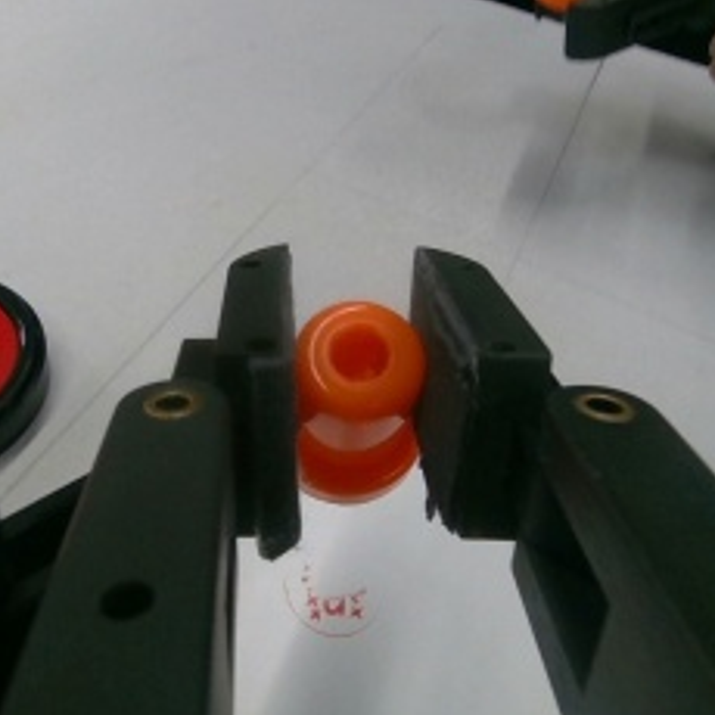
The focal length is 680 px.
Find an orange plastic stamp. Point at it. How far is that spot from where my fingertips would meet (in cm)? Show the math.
Where the fingertips would meet: pixel (334, 341), depth ~ 10.8 cm
Orange plastic stamp: pixel (355, 346), depth ~ 9.6 cm
Ahead = object depth - fingertip depth = 9.6 - 10.8 = -1.2 cm
Right of the fingertips ~ 0.3 cm
Down from the fingertips ~ 0.1 cm
Distance = sqrt(ahead**2 + right**2 + down**2) = sqrt((-1.2)**2 + 0.3**2 + 0.1**2) = 1.2 cm
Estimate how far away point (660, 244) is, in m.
0.282
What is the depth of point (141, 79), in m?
0.306
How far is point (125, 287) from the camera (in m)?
0.220
